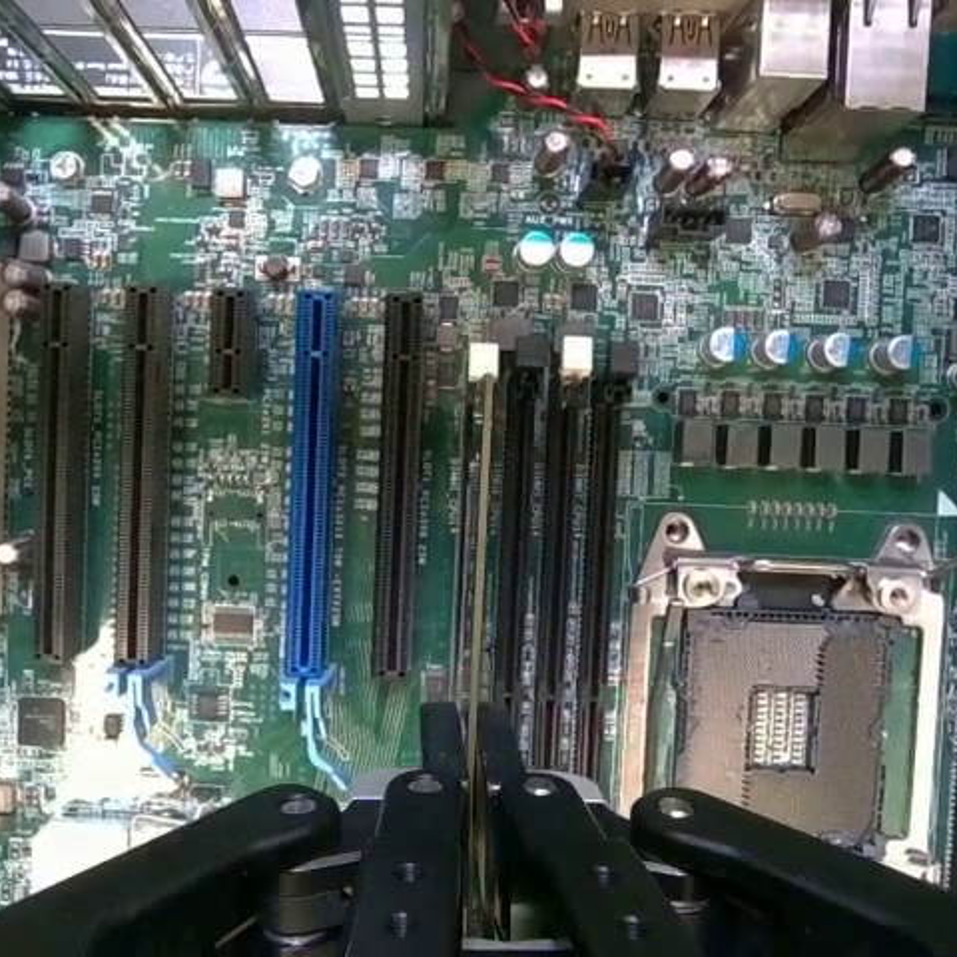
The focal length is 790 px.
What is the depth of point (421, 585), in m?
0.19
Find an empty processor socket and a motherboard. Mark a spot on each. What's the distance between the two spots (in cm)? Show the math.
Empty processor socket: at (786, 698), depth ≈ 18.9 cm
Motherboard: at (367, 399), depth ≈ 19.1 cm
Difference in the image plane ≈ 12.5 cm
Depth difference = 19.1 - 18.9 = 0.2 cm
Straight-line distance = √(difference in the image plane² + depth difference²) = √(12.5² + 0.2²) = 12.5 cm
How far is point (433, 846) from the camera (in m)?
0.09
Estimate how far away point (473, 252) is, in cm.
18.9
